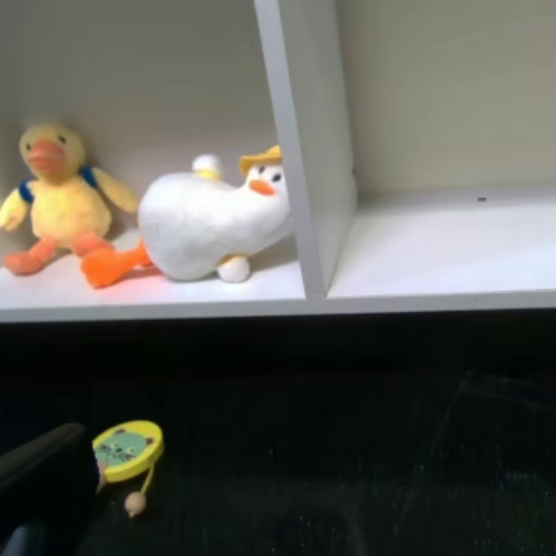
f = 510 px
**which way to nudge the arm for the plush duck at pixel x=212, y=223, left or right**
left

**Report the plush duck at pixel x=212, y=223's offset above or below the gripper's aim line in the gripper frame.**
down: 0.055 meters

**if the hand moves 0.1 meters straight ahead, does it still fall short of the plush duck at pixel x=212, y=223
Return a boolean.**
true

